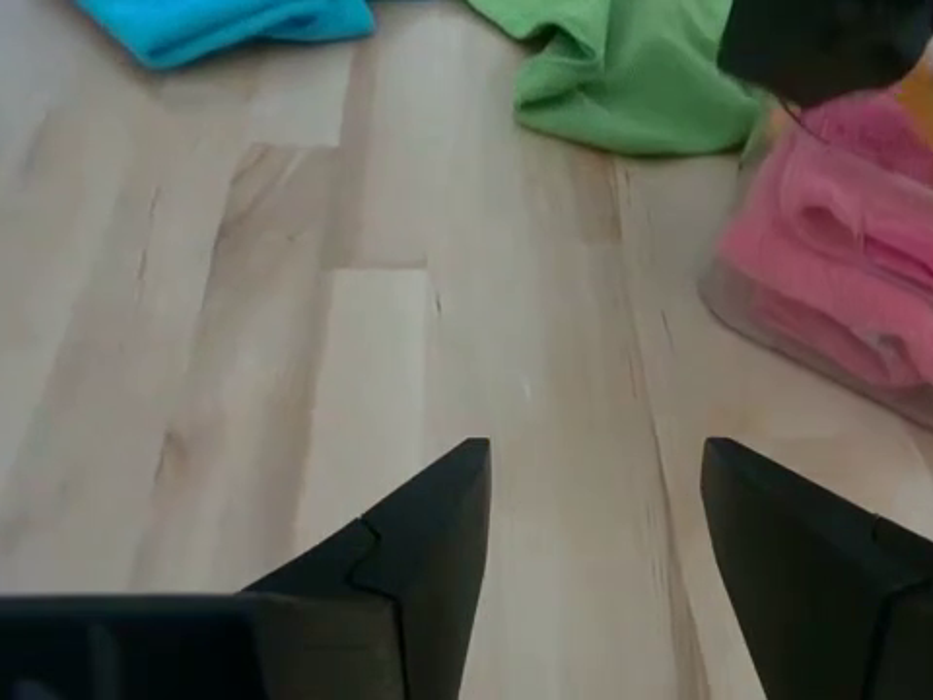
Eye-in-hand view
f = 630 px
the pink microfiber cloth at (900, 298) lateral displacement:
Right 12.9 cm.
